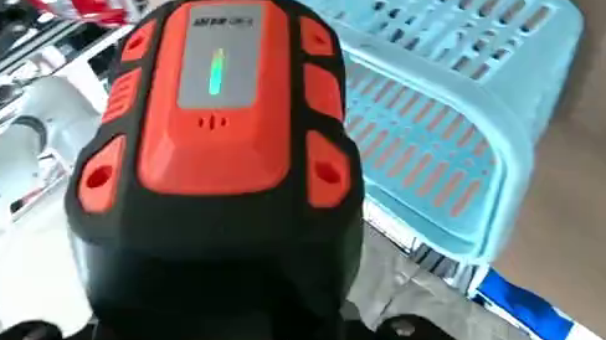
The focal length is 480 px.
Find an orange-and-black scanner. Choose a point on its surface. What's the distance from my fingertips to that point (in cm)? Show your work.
Where the fingertips would meet: at (236, 268), depth ≈ 15.6 cm
Orange-and-black scanner: at (215, 196), depth ≈ 9.9 cm
Ahead = object depth - fingertip depth = 9.9 - 15.6 = -5.7 cm
Right of the fingertips ≈ -0.1 cm
Down from the fingertips ≈ -3.5 cm
Distance = √(ahead² + right² + down²) = √((-5.7)² + (-0.1)² + (-3.5)²) = 6.7 cm
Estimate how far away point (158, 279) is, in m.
0.09
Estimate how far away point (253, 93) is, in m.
0.12
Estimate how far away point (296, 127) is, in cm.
11.4
